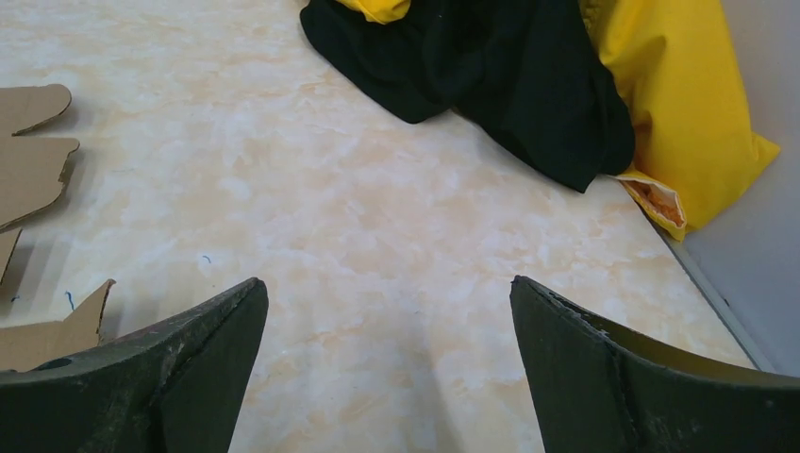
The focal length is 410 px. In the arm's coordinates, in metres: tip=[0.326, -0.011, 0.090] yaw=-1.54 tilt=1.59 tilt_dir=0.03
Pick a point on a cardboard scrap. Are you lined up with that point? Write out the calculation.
Cardboard scrap: at (34, 343)
Spot straight below the gripper: (372, 371)
Offset right in the picture ≈ -0.162 m
Offset up in the picture ≈ 0.003 m
Picture right, in the arm's axes = (cos(yaw), sin(yaw)) = (cos(-1.54), sin(-1.54)) = (0.031, -1.000)
Picture up, in the arm's axes = (-sin(yaw), cos(yaw)) = (1.000, 0.031)
Move = offset right × picture right + offset up × picture up = -0.162 × (0.031, -1.000) + 0.003 × (1.000, 0.031) = (-0.002, 0.162) m
Goal = tip + move = (0.326, -0.011) + (-0.002, 0.162) = (0.324, 0.151) m
Distance to move = √((-0.002)² + 0.162²) = 0.162 m
Lined up (within 0.02 m)? 0.162 ≥ 0.02, so no
